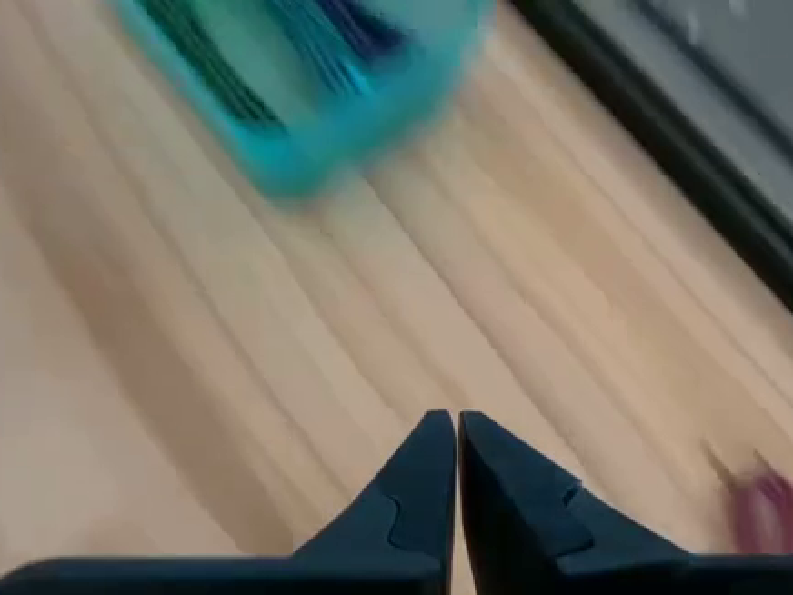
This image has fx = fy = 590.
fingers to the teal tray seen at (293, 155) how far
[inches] The teal tray is 7.2 in away.
